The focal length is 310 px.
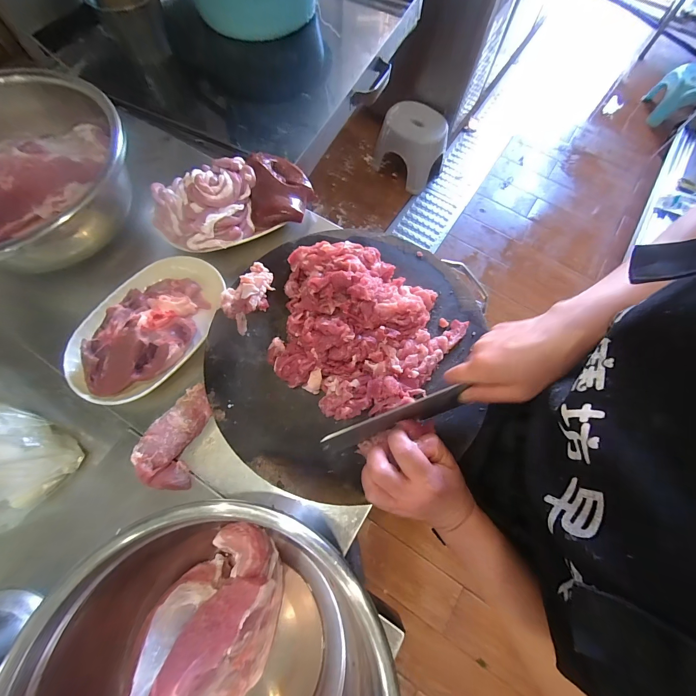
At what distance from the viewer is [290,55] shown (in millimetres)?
657

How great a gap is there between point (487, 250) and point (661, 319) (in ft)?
4.523

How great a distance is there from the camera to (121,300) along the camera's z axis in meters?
0.425

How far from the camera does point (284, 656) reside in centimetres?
33.6

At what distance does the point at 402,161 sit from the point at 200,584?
1.605 metres

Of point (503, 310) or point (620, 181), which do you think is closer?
point (503, 310)

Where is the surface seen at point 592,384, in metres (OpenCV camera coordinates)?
(0.155, 0.023, 0.198)

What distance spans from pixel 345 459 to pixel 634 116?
8.576ft

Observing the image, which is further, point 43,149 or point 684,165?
point 684,165

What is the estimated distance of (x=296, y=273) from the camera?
1.302ft

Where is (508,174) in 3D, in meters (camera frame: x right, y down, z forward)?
(0.814, -0.881, 1.587)

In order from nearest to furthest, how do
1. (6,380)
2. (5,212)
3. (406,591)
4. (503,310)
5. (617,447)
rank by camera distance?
(617,447) < (5,212) < (6,380) < (406,591) < (503,310)

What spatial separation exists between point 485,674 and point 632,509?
1.139 metres

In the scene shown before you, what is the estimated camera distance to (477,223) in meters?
1.449

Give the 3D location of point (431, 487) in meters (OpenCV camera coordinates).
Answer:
(0.076, 0.127, 0.285)

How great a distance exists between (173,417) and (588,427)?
0.405 metres

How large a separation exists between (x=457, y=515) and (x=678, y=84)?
103.13 inches

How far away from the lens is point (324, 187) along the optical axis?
146.2cm

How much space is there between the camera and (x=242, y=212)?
1.481 ft

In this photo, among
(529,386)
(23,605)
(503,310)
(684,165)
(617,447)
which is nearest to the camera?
(617,447)

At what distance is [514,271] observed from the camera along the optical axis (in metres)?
1.344

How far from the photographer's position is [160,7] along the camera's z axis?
598 millimetres

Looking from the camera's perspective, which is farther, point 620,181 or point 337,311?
point 620,181
